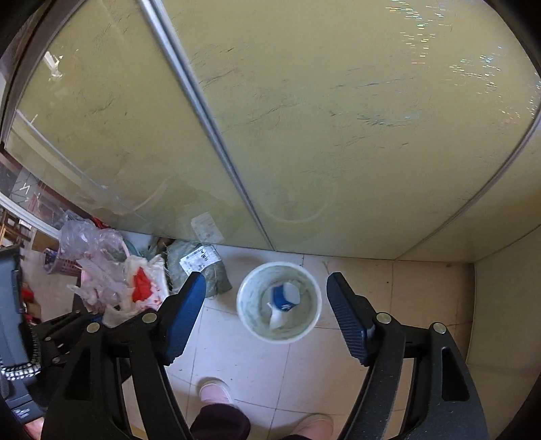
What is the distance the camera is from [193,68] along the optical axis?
0.383 feet

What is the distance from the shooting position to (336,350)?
0.482 metres

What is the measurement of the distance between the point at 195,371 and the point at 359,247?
2.008 ft

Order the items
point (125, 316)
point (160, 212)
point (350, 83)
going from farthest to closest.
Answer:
1. point (160, 212)
2. point (125, 316)
3. point (350, 83)

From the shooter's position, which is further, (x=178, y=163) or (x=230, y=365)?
(x=230, y=365)

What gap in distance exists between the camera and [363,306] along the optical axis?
8.0cm

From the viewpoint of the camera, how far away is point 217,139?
0.634 ft

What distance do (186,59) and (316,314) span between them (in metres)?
0.441

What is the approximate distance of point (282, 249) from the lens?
0.539 m

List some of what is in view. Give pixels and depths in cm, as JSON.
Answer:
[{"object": "bin", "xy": [248, 316], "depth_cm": 43.5}]

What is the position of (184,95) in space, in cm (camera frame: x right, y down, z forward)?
(-6.9, -10.8, 14.3)

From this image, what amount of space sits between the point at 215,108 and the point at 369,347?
0.629 ft

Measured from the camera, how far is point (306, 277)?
43.1 cm

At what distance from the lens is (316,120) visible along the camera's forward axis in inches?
6.03

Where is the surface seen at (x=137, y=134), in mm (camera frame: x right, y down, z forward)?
(-147, -102, 190)

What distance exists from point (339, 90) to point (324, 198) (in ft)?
0.526

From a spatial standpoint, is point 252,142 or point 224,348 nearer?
point 252,142
